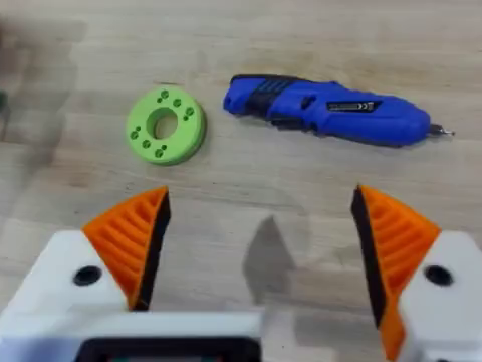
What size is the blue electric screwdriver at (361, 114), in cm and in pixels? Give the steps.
Actual span: about 22.0 cm
Edge pixels: (227, 93), (442, 127)
Span in the image = sqrt((442 - 227)^2 + (127 - 93)^2) = 218 px
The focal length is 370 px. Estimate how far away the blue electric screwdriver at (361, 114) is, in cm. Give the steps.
Depth = focal length * actual span / span in the image = 370 * 22.0 / 218 = 37.3 cm
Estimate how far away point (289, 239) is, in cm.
37.6
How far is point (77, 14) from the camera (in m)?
0.49
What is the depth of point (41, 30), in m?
0.50
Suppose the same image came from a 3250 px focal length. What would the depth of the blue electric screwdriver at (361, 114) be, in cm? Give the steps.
Depth = focal length * actual span / span in the image = 3250 * 22.0 / 218 = 328.0 cm
